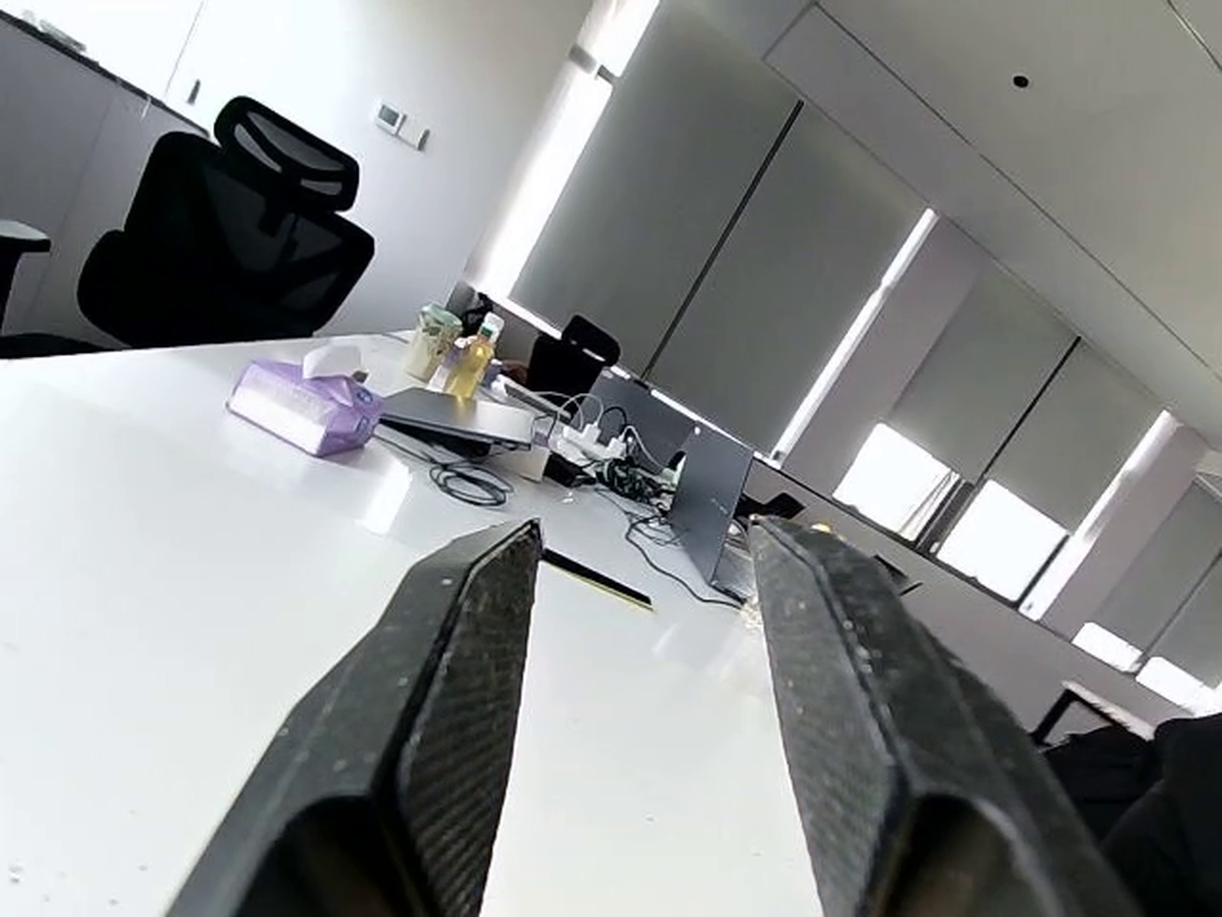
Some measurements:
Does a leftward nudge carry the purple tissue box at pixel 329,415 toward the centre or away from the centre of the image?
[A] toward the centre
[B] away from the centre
B

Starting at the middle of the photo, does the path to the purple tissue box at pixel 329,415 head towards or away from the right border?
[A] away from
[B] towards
A

